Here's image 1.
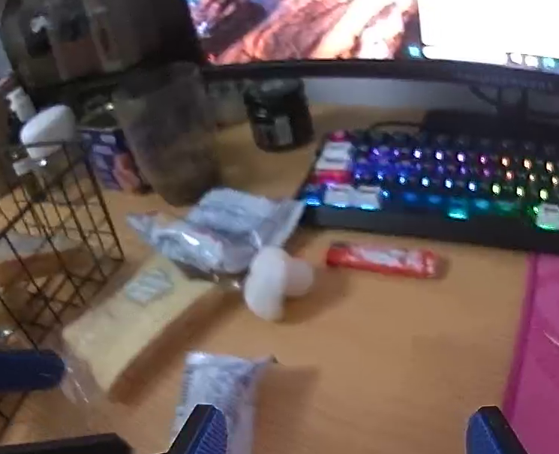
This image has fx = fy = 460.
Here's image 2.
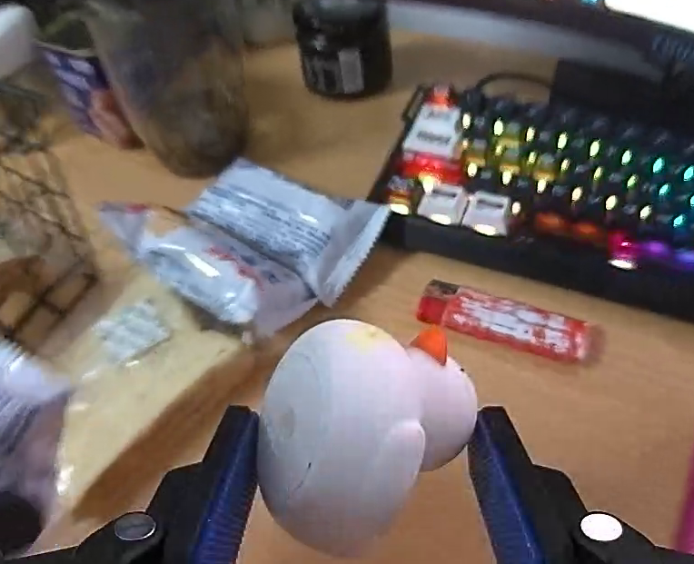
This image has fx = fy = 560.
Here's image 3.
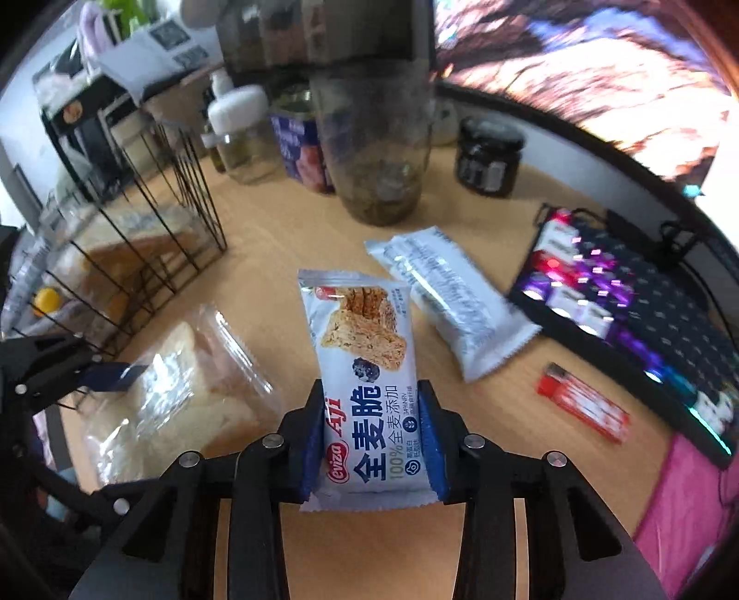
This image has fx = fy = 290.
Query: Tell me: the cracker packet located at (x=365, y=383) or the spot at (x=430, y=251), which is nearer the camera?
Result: The cracker packet located at (x=365, y=383).
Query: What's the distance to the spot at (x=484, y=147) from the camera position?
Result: 204 millimetres.
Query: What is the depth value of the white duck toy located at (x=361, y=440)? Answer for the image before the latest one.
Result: 92 millimetres.
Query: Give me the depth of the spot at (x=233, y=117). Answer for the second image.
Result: 319 millimetres.
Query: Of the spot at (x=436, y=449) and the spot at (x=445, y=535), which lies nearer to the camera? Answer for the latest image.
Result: The spot at (x=436, y=449).
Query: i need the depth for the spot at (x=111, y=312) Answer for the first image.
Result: 325 millimetres.
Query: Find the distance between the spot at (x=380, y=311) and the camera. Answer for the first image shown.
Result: 291 millimetres.
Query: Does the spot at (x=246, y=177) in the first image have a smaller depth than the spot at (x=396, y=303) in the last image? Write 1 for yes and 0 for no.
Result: 0
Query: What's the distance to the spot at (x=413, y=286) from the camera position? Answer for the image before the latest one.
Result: 272 millimetres.
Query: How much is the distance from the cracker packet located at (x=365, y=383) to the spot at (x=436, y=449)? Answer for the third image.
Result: 35 millimetres.
